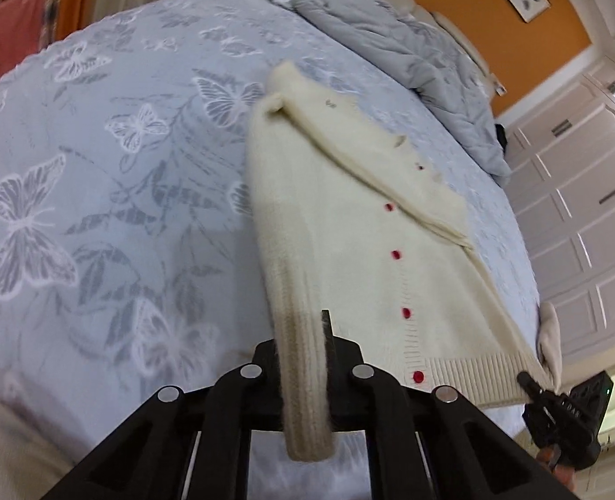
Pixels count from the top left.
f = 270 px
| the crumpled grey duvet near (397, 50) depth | 874 millimetres |
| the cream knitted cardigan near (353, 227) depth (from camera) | 295 millimetres |
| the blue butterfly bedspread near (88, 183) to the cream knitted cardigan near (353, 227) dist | 272 millimetres |
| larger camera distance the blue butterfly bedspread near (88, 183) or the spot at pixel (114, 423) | the blue butterfly bedspread near (88, 183) |
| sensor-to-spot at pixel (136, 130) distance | 222 millimetres |
